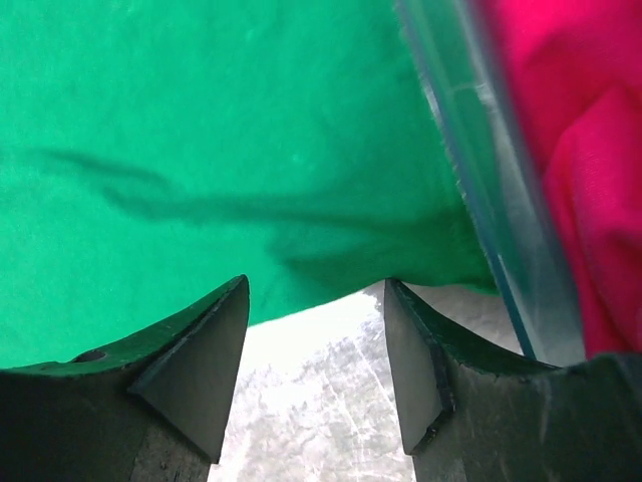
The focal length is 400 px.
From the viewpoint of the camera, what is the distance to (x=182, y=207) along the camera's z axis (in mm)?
188

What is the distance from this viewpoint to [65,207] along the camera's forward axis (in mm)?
207

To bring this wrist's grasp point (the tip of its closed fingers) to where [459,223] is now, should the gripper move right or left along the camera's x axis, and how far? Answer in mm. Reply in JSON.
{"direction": "right", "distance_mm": 55}

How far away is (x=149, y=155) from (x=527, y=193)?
0.164 meters

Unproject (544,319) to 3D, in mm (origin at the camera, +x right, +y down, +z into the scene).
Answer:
(82, 31, 149)

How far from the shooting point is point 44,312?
23.5 cm

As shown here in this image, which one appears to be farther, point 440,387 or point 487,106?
point 487,106

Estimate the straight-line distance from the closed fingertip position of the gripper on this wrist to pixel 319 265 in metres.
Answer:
0.026

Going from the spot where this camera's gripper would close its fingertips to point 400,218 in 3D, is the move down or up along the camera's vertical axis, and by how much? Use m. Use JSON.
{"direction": "up", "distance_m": 0.027}

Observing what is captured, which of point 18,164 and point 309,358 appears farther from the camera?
point 18,164

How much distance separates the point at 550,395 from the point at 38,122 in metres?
0.250

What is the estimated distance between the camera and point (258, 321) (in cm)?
19.0

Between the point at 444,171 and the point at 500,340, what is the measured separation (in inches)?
2.81

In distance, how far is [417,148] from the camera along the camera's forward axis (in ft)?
0.490

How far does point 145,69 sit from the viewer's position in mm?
177

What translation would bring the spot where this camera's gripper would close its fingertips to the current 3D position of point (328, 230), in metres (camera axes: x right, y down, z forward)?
(0.005, -0.022, 0.019)

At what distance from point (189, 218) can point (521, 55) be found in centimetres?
15.1

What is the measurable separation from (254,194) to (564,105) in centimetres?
12.2

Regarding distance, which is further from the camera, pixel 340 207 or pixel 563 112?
pixel 340 207

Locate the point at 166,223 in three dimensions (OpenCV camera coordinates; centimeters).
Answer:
(-8.0, -0.8, 19.3)

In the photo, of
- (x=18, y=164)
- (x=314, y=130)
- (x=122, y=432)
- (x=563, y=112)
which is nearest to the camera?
(x=122, y=432)

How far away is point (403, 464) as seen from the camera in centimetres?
18.4

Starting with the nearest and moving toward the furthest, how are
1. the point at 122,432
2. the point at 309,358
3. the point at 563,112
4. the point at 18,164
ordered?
the point at 122,432, the point at 563,112, the point at 309,358, the point at 18,164

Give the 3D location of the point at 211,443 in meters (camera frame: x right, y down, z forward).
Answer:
(-0.031, 0.054, 0.103)

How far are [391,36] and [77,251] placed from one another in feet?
0.633

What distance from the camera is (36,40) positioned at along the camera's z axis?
7.56 inches

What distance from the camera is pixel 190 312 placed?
0.106 meters
